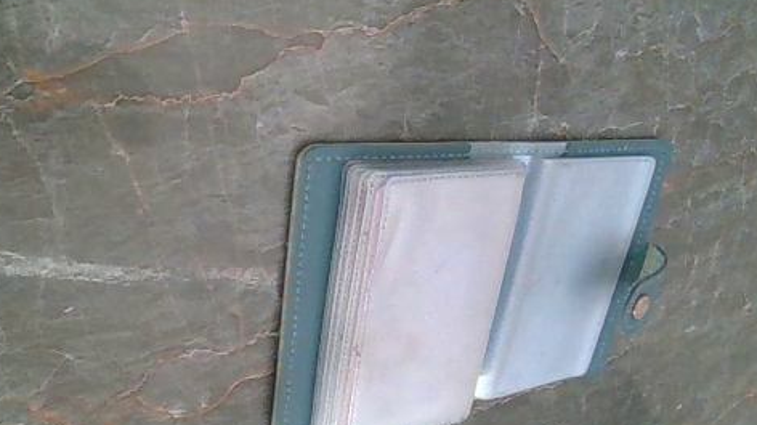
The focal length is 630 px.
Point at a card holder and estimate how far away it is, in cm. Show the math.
Pixel: (457, 271)
Endpoints: (469, 142), (471, 404)
Size in the image = sqrt((471 - 469)^2 + (404 - 142)^2) = 262 px
Actual size ≈ 9.0 cm
Depth = focal length * actual size / size in the image = 630 * 9.0 / 262 = 21.6 cm
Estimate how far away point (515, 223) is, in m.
0.214
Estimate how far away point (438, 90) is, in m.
0.187
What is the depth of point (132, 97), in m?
0.149
